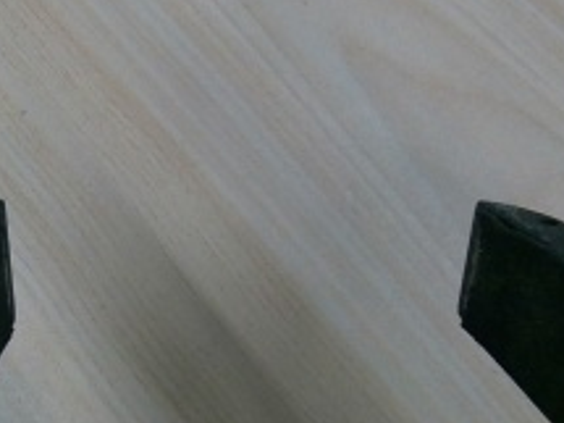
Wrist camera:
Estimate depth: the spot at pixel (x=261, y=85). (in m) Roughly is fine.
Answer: 0.15
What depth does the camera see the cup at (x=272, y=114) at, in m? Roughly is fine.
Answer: not found
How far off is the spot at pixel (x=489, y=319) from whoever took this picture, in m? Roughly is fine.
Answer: 0.10
